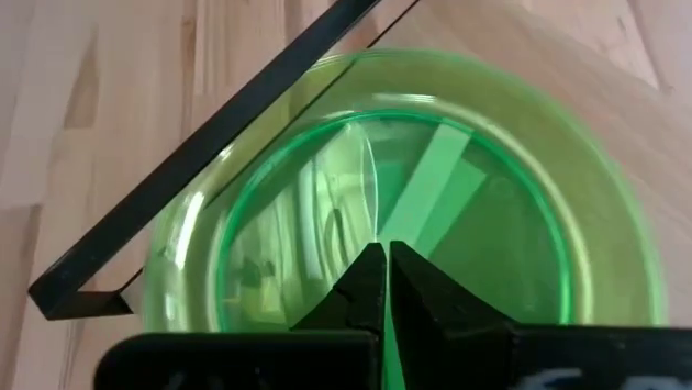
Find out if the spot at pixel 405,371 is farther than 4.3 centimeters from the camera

yes

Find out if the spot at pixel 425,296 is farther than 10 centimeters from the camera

no

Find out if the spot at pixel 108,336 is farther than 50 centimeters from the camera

no

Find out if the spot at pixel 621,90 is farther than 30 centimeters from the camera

no

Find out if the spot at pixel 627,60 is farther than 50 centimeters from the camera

no

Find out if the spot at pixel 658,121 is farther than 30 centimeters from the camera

no

